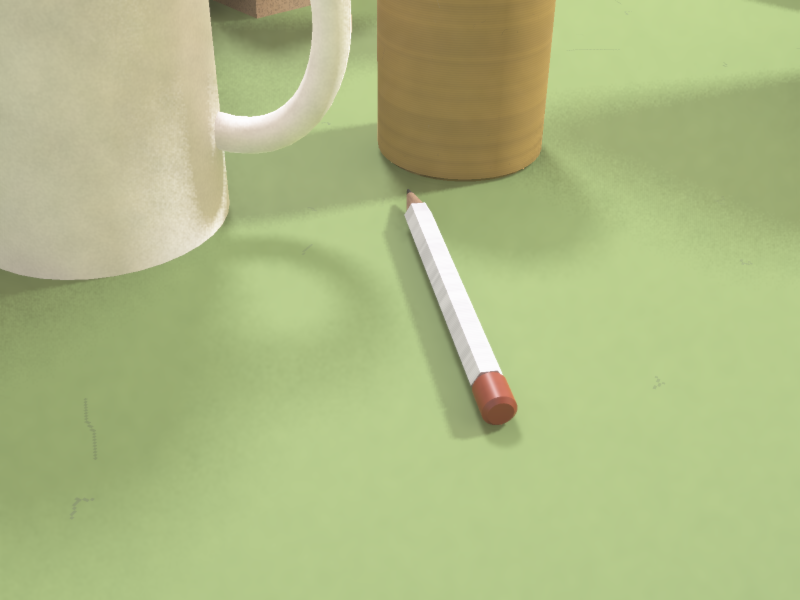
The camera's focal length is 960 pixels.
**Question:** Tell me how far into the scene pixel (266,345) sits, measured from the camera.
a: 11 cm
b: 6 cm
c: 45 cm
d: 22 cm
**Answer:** d: 22 cm

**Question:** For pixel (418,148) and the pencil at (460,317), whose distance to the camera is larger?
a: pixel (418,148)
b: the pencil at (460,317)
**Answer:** a: pixel (418,148)

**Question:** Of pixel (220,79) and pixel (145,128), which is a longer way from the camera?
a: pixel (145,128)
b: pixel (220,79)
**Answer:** b: pixel (220,79)

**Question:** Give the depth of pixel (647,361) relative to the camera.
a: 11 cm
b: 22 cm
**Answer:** b: 22 cm

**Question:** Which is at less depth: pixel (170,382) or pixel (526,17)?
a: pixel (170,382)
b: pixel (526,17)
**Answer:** a: pixel (170,382)

